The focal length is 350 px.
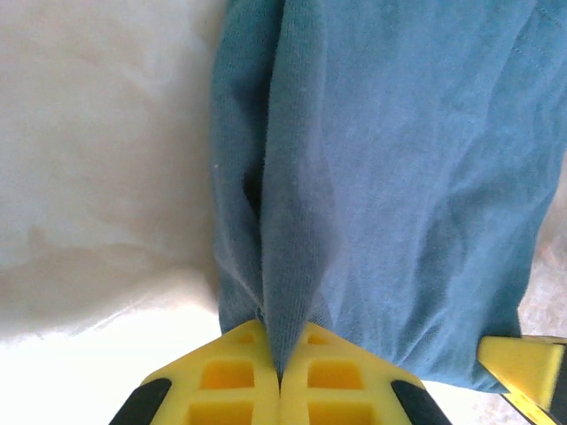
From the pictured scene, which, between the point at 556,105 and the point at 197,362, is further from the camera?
the point at 556,105

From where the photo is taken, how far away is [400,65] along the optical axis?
133 mm

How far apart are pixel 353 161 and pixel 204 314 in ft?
0.249

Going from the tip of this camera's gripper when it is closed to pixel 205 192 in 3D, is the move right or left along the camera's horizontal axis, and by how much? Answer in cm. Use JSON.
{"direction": "left", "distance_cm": 2.2}

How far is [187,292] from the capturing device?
10.7 centimetres

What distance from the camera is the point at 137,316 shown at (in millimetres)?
99

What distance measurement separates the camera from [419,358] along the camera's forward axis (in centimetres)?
18.3

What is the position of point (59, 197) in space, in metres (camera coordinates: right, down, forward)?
(-0.051, -0.004, 0.081)

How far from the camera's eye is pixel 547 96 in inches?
8.40

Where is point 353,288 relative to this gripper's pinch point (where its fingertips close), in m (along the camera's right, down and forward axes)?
(0.031, -0.004, 0.052)

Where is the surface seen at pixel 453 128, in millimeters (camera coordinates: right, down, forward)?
(83, -41, 163)

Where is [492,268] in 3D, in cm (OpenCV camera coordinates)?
(13.4, 3.3, 21.5)

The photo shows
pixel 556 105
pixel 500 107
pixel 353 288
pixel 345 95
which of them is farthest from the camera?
pixel 556 105

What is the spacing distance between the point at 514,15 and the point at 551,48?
0.175 feet

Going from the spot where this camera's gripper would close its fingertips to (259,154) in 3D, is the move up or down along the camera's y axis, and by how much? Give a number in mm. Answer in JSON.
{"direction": "up", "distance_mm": 52}

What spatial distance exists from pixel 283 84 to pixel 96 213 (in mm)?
59

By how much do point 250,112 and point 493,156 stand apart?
6.22 inches

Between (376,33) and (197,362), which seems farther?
(376,33)

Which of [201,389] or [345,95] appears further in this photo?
[345,95]

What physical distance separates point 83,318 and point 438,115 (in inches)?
6.15

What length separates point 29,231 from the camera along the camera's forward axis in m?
0.079

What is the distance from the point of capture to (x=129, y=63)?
0.083 metres

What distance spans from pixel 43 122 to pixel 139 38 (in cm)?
3.0

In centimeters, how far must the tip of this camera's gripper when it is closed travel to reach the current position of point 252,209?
3.7

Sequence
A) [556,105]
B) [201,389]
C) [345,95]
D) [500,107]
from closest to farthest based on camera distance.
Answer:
[201,389] < [345,95] < [500,107] < [556,105]

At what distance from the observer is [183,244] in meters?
0.103

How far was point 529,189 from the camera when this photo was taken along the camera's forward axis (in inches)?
8.61
